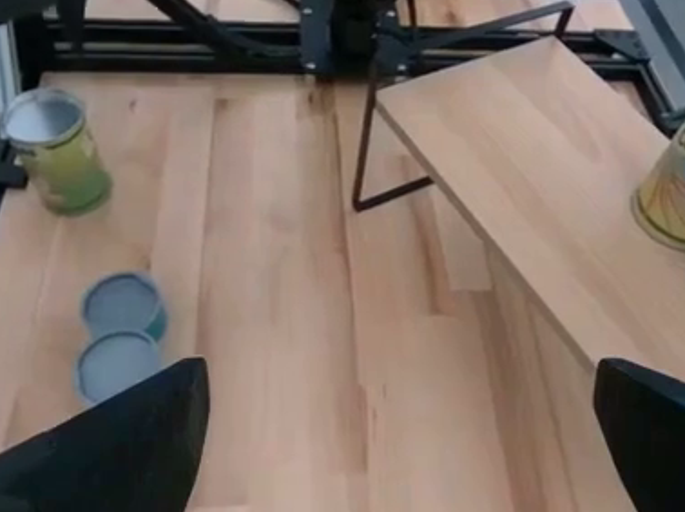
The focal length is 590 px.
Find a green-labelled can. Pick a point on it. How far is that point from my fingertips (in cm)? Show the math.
Where the fingertips would meet: pixel (409, 379), depth ≈ 10.9 cm
Green-labelled can: pixel (44, 120), depth ≈ 50.2 cm
Forward = object depth - fingertip depth = 50.2 - 10.9 = 39.3 cm
Right of the fingertips ≈ -27.7 cm
Down from the fingertips ≈ -15.7 cm
Distance = √(forward² + right² + down²) = √(39.3² + (-27.7)² + (-15.7)²) = 50.6 cm
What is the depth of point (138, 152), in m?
0.617
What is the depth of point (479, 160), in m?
0.450
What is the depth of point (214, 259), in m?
0.553
